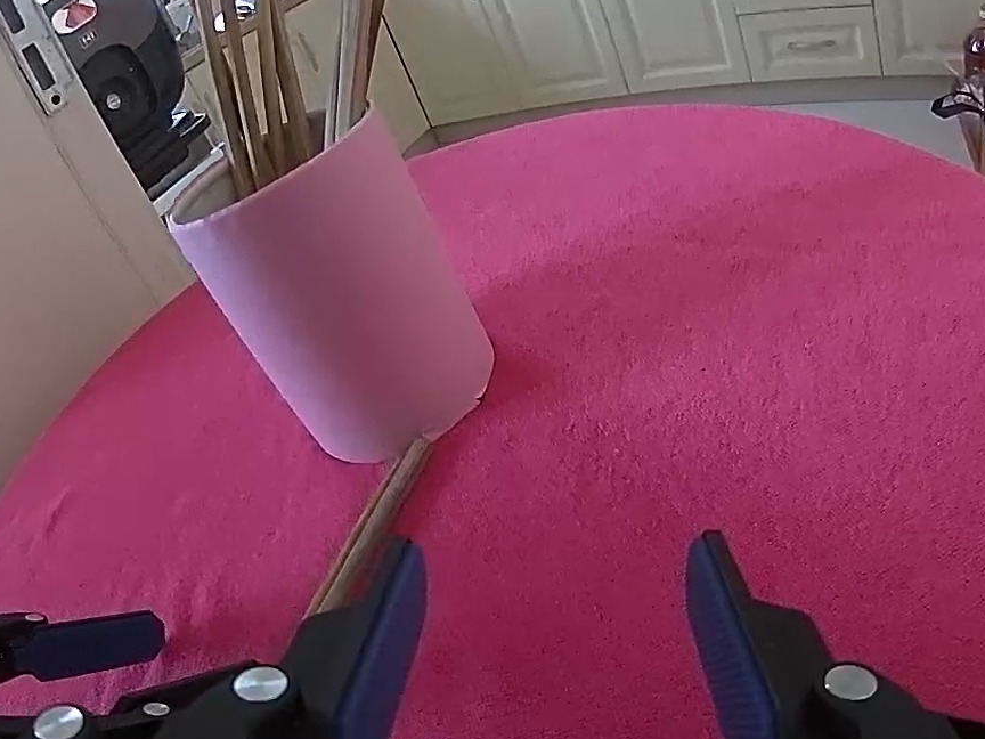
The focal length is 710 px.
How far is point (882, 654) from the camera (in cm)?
14.1
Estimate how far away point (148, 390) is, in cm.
35.8
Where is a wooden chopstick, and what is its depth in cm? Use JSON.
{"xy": [415, 454], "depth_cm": 24.0}
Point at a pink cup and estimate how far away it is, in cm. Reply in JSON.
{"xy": [326, 268], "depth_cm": 20.1}
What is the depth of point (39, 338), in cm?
44.4
